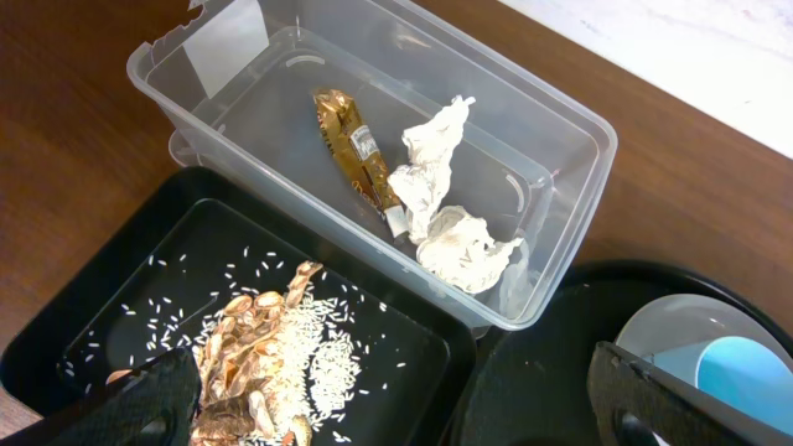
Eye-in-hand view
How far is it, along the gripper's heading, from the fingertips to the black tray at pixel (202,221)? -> 23.0 centimetres
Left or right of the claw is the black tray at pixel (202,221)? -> Left
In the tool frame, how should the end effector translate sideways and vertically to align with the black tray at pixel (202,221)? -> 16.2 centimetres to the left / 7.3 centimetres down
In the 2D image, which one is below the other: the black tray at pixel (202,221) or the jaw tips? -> The jaw tips
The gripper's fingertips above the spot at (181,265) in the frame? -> No
